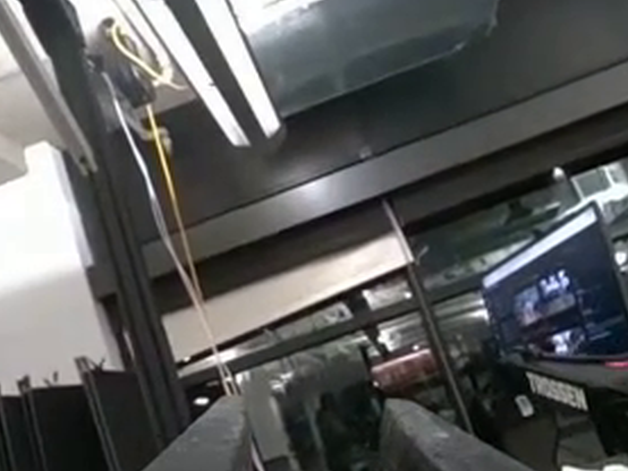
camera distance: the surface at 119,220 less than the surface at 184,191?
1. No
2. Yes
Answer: 2
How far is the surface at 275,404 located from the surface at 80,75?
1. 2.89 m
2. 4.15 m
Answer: 1
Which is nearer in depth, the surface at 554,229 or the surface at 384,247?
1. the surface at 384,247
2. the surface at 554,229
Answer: 2
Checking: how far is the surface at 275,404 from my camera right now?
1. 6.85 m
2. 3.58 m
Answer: 2
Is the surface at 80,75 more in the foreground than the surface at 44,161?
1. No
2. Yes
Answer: 2
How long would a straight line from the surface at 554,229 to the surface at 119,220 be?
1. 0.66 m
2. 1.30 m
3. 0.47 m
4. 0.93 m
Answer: 4
